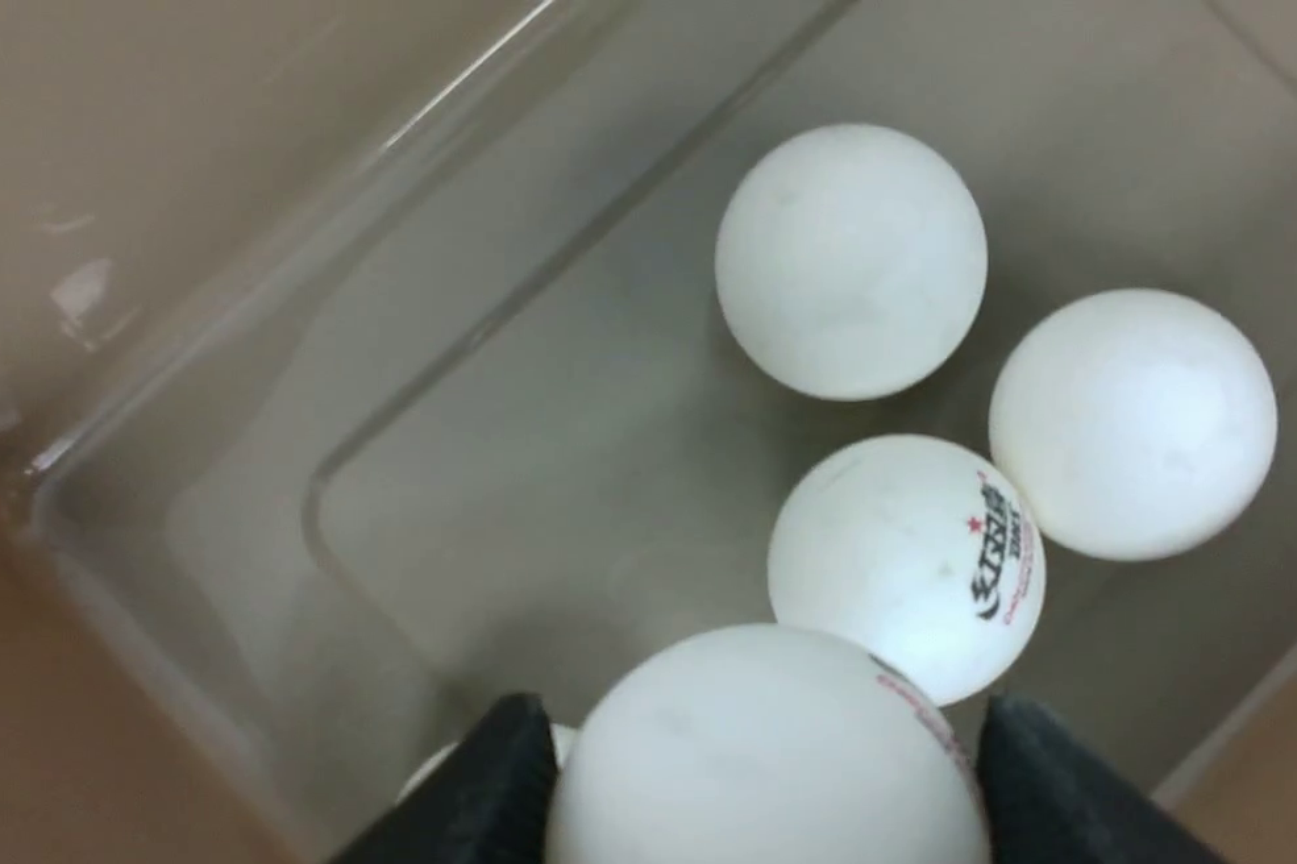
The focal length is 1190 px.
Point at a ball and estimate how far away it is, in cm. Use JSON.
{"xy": [849, 254], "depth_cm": 15.1}
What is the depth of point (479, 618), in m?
0.180
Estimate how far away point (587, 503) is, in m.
0.184
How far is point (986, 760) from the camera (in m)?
0.111
